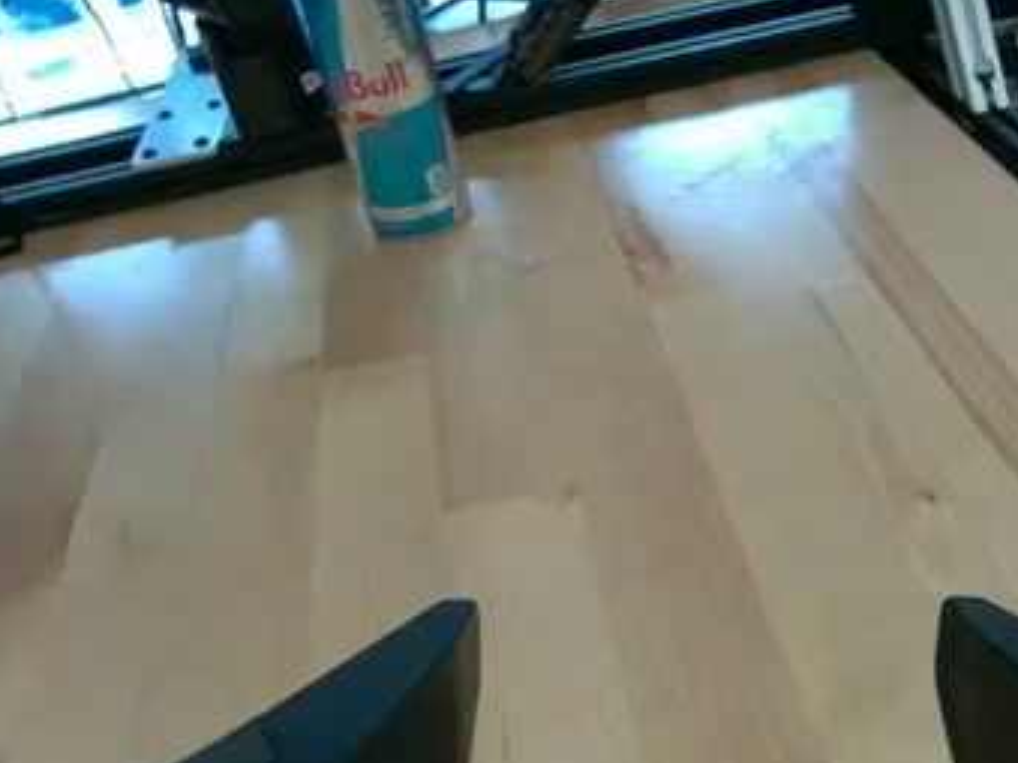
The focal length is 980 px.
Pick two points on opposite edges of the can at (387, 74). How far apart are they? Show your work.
True size ~ 4.8 cm
Opposite edges: (328, 94), (431, 60)
Size in pixels = sqrt((431 - 328)**2 + (94 - 60)**2) = 108 px
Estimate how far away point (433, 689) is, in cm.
8.6
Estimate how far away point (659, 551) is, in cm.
31.4
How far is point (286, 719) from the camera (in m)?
0.074
